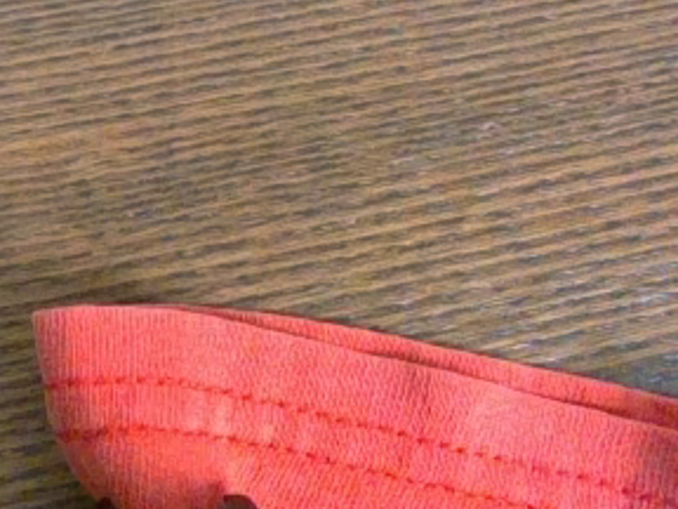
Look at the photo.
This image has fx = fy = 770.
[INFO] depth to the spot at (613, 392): 110mm
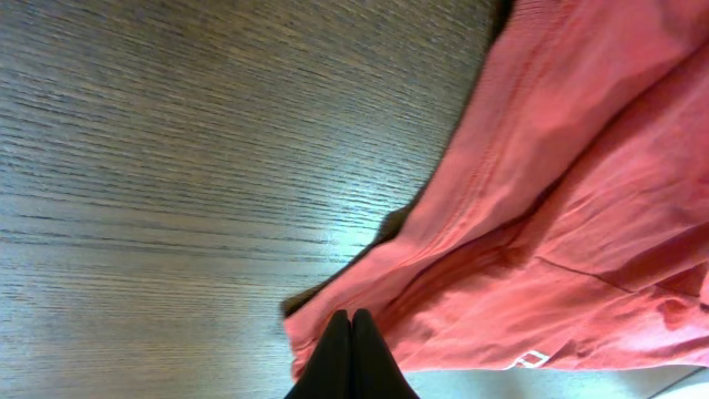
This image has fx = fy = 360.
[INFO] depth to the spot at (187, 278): 146mm
